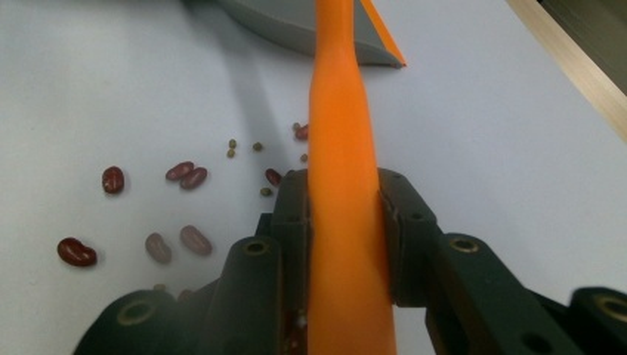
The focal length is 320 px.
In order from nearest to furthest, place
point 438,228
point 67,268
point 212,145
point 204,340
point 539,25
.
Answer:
1. point 204,340
2. point 438,228
3. point 67,268
4. point 212,145
5. point 539,25

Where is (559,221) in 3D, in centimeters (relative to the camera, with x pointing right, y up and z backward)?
(15.3, -2.8, -19.7)

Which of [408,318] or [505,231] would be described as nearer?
[408,318]

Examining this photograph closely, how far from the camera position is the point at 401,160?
19.7 cm

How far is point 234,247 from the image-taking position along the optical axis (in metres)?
0.070

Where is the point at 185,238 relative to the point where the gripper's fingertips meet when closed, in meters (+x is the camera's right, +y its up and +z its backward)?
(-0.066, -0.021, -0.032)

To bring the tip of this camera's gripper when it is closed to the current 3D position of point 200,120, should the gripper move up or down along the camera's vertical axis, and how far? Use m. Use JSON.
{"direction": "up", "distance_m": 0.038}

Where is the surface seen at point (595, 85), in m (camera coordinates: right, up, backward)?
(0.289, 0.094, -0.326)

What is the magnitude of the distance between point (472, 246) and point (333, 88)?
2.21 inches

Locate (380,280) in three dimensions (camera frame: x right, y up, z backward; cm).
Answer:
(1.7, -2.5, -7.9)

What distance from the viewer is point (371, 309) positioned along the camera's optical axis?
0.245 feet

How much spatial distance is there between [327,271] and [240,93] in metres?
0.149

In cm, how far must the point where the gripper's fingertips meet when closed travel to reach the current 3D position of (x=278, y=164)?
7.2

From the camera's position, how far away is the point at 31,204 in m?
0.141

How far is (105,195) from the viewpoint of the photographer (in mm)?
150

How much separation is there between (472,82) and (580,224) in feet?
0.409

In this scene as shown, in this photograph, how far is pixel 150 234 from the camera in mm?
144

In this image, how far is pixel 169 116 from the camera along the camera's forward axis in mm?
180

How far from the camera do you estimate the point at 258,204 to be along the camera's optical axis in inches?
6.40

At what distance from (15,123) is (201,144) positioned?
90 millimetres

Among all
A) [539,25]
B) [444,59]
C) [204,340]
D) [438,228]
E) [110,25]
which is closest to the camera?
[204,340]

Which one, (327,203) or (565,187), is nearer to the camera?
(327,203)

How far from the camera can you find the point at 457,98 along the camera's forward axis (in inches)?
9.41

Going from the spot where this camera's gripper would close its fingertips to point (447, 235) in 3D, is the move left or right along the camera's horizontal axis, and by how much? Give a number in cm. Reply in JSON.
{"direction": "right", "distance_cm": 2.2}

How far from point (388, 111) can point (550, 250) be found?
4.99 inches

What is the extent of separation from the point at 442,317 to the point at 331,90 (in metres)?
0.065
